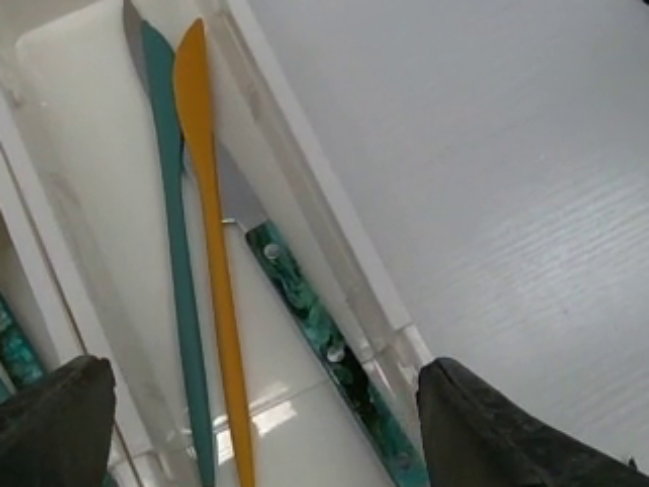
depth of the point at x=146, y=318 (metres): 0.304
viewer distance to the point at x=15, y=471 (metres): 0.098
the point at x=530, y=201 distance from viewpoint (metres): 0.321
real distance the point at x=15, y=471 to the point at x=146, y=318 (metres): 0.208
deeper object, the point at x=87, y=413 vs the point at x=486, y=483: point at x=87, y=413
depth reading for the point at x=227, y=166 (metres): 0.317
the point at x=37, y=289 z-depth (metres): 0.250
